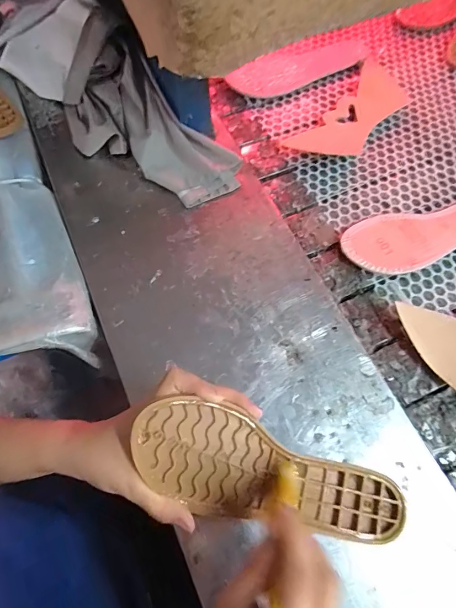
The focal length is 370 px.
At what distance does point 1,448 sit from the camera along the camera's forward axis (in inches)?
12.04

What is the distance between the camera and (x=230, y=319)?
0.393 metres

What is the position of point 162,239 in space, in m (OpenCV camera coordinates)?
(-0.077, -0.075, 0.430)

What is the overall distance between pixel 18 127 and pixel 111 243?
226 millimetres

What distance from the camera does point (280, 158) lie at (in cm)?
51.2

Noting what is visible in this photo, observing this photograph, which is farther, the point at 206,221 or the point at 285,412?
the point at 206,221

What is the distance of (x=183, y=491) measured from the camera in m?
0.297

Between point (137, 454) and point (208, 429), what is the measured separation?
5.8 cm

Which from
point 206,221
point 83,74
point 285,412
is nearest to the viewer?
point 285,412

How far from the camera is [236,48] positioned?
371mm

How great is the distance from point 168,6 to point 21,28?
33.7 centimetres

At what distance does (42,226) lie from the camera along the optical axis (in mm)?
434

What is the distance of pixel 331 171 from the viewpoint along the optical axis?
0.500 metres

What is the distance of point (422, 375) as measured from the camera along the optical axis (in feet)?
1.291

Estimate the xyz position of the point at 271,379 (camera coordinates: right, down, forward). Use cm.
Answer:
(4.3, 7.5, 37.0)

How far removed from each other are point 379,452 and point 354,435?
1.01 inches

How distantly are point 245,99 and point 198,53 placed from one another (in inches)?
7.92

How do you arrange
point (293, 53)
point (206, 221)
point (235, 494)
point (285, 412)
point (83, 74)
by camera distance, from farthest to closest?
1. point (293, 53)
2. point (83, 74)
3. point (206, 221)
4. point (285, 412)
5. point (235, 494)

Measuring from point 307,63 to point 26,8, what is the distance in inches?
16.26

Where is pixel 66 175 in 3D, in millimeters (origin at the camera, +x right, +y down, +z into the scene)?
(-204, -162, 469)

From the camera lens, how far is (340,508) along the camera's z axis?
1.029ft

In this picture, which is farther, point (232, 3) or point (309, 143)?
point (309, 143)

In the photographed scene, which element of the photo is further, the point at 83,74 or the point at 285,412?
the point at 83,74
